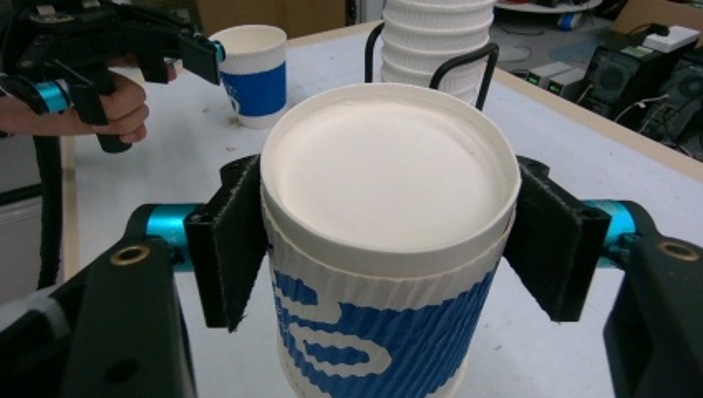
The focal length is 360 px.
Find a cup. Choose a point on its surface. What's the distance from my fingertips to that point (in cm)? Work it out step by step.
Where the fingertips would meet: pixel (379, 219), depth ≈ 11.2 cm
Cup: pixel (252, 68), depth ≈ 35.5 cm
Ahead = object depth − fingertip depth = 35.5 − 11.2 = 24.3 cm
Right of the fingertips ≈ -10.6 cm
Down from the fingertips ≈ -13.5 cm
Distance = √(ahead² + right² + down²) = √(24.3² + (-10.6)² + (-13.5)²) = 29.8 cm
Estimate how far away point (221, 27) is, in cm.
175.7
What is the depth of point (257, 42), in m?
0.39
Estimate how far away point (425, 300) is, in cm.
7.5
